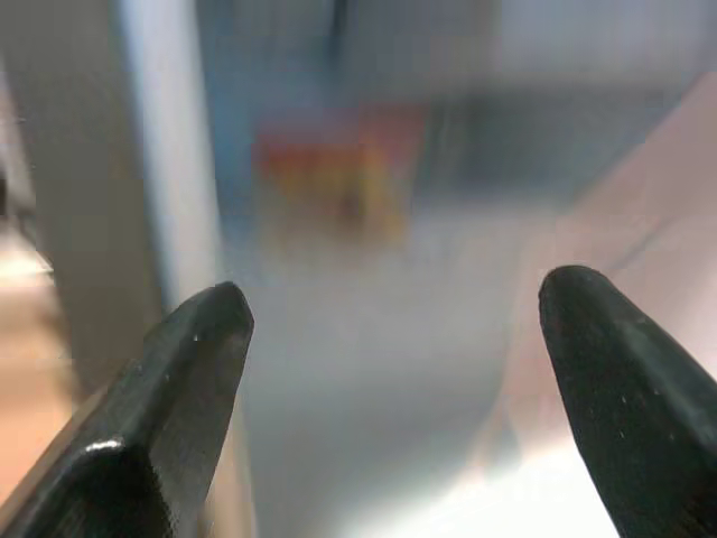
(1) Could you check if pixel 141,353 is closer to the camera than 41 mm? Reply YES or NO.
Solution: NO
(2) please estimate depth for pixel 420,498
Tell me briefly.
Solution: Pixel 420,498 has a depth from the camera of 317 mm.
(3) Work out how far pixel 594,341 is from the camera's viewpoint. Tell me briefly.
Solution: The camera depth at pixel 594,341 is 77 mm.
(4) Checking: how far is pixel 231,334 from my camera right now? Tell me briefly.
Solution: The distance from the camera to pixel 231,334 is 86 mm.
